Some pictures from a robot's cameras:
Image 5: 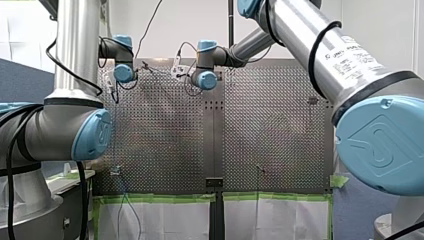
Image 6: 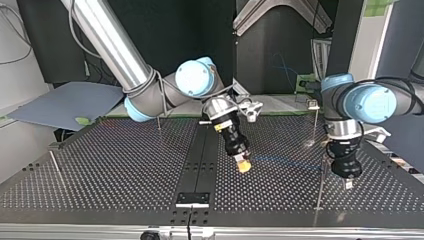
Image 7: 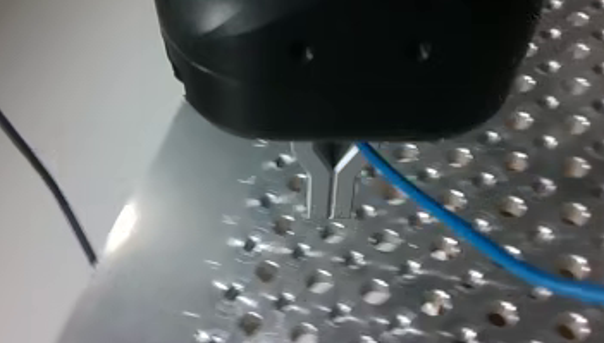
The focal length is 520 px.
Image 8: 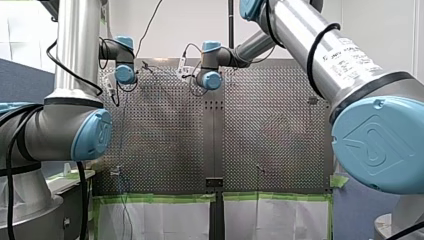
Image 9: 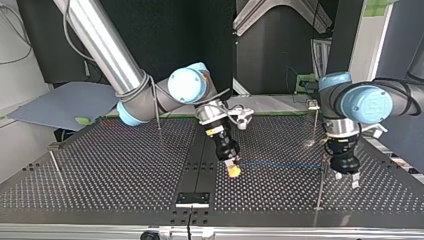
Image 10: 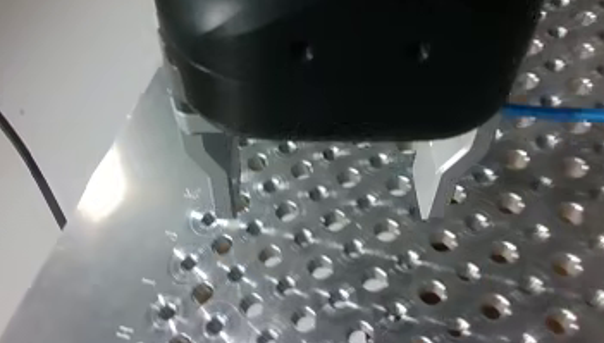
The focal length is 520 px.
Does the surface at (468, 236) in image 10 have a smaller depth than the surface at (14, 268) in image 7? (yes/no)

yes

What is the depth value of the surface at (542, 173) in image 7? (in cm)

19.3 centimetres

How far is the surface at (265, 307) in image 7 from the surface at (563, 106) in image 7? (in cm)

13.9 centimetres

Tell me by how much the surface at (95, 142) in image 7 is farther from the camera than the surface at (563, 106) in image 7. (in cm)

4.6 centimetres

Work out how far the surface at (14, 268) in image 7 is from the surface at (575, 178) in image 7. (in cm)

22.4 centimetres

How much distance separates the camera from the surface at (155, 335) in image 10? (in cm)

18.8 centimetres

